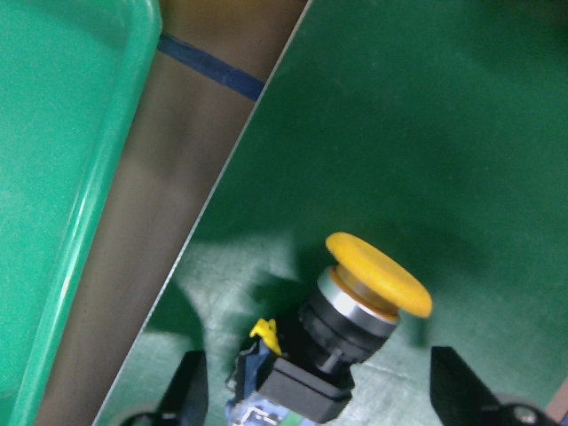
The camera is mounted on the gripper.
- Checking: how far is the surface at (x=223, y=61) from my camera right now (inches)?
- 7.8 in
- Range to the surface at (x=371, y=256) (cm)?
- 13.8 cm
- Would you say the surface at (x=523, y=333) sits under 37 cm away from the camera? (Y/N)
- Y
